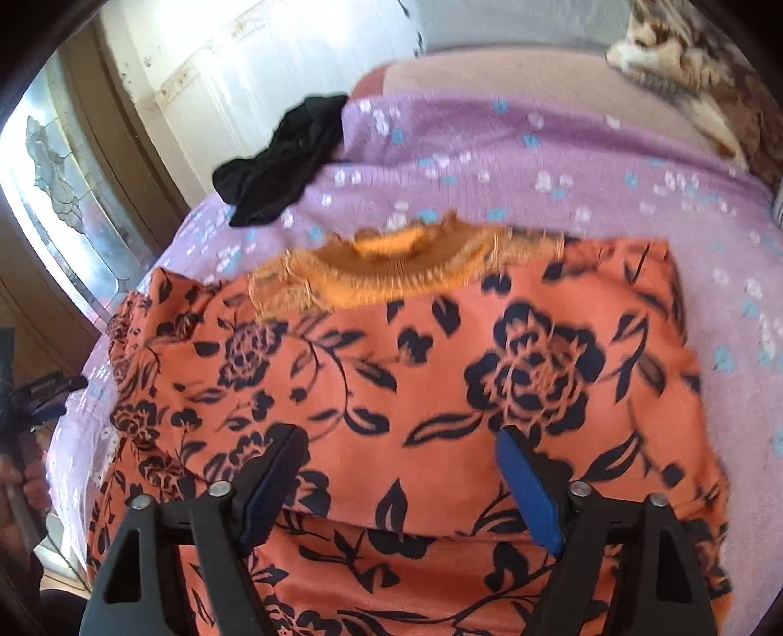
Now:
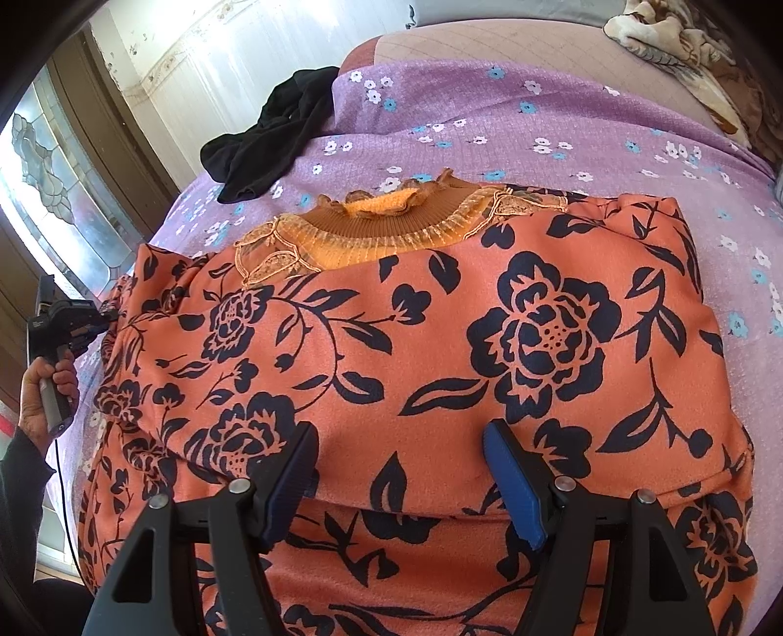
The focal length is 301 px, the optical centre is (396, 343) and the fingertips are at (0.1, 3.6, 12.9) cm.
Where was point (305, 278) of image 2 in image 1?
[318, 317]
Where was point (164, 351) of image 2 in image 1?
[180, 375]
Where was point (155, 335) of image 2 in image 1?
[171, 359]
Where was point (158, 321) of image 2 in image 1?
[174, 346]
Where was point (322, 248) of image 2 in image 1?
[333, 286]
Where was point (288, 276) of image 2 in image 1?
[302, 313]
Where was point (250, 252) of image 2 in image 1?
[264, 285]
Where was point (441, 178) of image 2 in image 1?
[445, 221]
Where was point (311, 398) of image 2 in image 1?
[324, 430]
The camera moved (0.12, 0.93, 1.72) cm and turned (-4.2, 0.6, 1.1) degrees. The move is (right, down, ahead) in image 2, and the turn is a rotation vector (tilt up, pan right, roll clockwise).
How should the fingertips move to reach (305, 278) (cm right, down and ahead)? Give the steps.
Same point in image 1: (318, 317)
Lens distortion: too large to triangulate
Estimated depth ~ 18.3 cm
Right of the camera ~ -5.8 cm
Down from the camera ~ -4.2 cm
From the fingertips = (right, down, depth) - fingertips = (-5.8, -4.2, 18.3) - (0.1, 3.6, 12.9) = (-5.9, -7.8, 5.4) cm
Would the fingertips close on that exact spot? no
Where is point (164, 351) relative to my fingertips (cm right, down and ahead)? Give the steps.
Same point in image 1: (180, 375)
Lens distortion: too large to triangulate
Estimated depth ~ 18.8 cm
Right of the camera ~ -18.7 cm
Down from the camera ~ 0.6 cm
From the fingertips = (right, down, depth) - fingertips = (-18.7, 0.6, 18.8) - (0.1, 3.6, 12.9) = (-18.8, -3.0, 5.9) cm
Would the fingertips close on that exact spot? no
